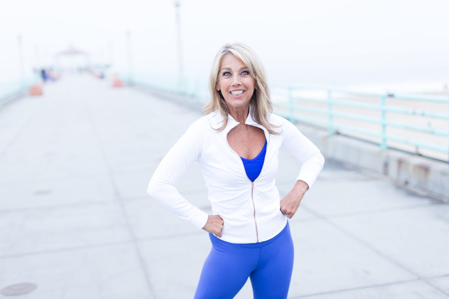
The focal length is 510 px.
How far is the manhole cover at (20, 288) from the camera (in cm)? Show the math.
Edges: (0, 292), (37, 286)
Real size ≈ 30.5 cm
Apparent size = √((37 - 0)² + (292 - 286)²) = 37 px
Distance = focal length · real size / apparent size = 510 · 30.5 / 37 = 420.4 cm
